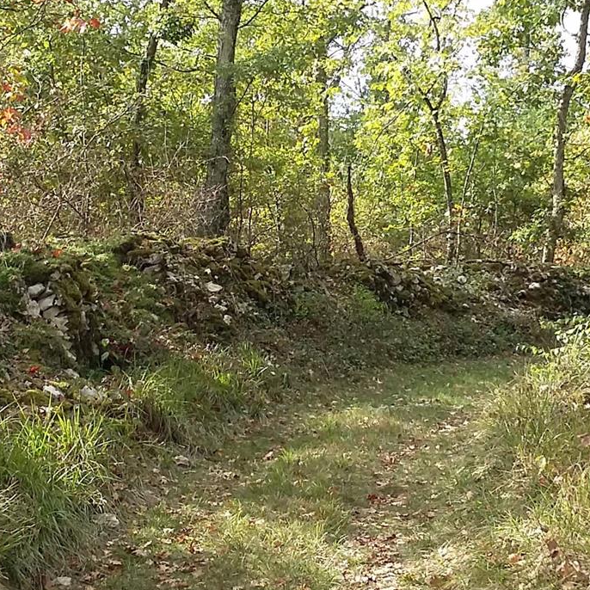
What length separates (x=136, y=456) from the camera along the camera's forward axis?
6255 millimetres

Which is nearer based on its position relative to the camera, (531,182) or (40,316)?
(40,316)

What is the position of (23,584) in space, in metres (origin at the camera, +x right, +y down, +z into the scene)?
(-1.58, 1.67, 4.39)

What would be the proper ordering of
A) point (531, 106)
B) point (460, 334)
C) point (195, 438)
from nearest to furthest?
point (195, 438) → point (460, 334) → point (531, 106)

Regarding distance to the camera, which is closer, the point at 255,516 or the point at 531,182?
the point at 255,516

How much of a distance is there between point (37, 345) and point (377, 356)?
5.54 meters

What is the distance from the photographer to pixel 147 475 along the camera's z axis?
6.14 m

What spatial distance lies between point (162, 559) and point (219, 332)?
474 cm

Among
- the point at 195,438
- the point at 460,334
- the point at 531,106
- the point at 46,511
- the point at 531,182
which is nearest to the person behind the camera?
the point at 46,511

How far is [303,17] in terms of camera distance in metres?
14.8

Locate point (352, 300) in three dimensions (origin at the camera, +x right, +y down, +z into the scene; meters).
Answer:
(0.92, 0.07, 12.04)

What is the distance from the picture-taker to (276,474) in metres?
6.45

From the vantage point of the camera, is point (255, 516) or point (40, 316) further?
point (40, 316)

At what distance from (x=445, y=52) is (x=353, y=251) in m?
4.93

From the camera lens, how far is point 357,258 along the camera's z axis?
13.7 meters

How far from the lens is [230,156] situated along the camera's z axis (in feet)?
41.8

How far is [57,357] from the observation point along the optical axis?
23.5 feet

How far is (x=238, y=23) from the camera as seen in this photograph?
12376mm

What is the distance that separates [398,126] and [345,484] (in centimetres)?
1007

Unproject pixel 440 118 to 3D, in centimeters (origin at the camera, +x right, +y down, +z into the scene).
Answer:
(288, -351, 1444)

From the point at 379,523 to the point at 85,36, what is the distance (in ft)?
28.8

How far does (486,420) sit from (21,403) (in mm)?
4159

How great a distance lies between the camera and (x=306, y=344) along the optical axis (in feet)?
34.9
